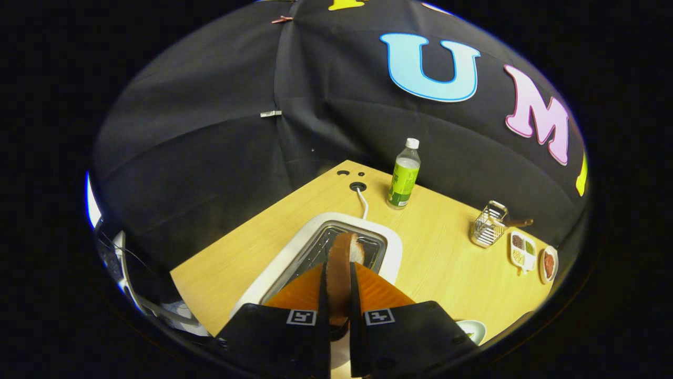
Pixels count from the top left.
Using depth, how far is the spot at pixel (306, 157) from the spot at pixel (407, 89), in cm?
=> 58.2 centimeters
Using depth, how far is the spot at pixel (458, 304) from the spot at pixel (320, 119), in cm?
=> 85.4 centimeters
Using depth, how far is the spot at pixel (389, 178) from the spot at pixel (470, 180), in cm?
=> 30.3 centimeters
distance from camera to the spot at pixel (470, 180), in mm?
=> 478 millimeters
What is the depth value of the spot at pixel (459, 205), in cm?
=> 47.9 centimeters
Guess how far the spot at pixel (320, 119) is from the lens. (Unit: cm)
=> 68.6 centimeters
